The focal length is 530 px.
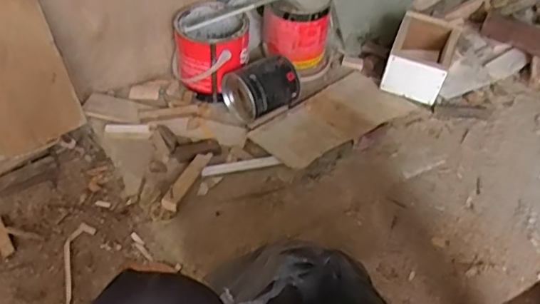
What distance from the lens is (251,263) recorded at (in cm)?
73.4

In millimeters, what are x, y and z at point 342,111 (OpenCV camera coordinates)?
(153, -85, 1125)

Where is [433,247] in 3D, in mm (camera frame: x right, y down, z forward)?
(279, 162, 907)

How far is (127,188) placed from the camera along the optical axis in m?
0.994

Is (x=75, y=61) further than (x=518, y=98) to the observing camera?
No

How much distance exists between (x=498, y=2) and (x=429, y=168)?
668 millimetres

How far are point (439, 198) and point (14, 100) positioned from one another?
2.661 ft

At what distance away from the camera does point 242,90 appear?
1.076 meters

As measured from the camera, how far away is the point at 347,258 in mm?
703

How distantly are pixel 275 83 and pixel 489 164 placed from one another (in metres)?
0.450

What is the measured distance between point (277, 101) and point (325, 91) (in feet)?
0.488

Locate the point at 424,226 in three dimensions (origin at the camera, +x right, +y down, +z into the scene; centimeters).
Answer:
(27.2, 13.1, 93.4)

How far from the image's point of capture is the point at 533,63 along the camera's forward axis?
1.266m

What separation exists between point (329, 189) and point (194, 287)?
619 mm

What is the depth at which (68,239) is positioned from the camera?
0.927 m

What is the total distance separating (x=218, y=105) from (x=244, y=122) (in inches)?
3.32

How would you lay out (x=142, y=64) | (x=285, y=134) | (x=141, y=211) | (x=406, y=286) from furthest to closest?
(x=142, y=64) → (x=285, y=134) → (x=141, y=211) → (x=406, y=286)

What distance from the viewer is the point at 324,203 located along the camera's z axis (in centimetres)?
96.2

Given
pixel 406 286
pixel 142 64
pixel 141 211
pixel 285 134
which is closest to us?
pixel 406 286

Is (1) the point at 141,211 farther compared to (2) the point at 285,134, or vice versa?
(2) the point at 285,134

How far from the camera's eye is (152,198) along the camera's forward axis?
38.13 inches

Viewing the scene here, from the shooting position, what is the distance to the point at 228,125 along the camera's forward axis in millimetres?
1084
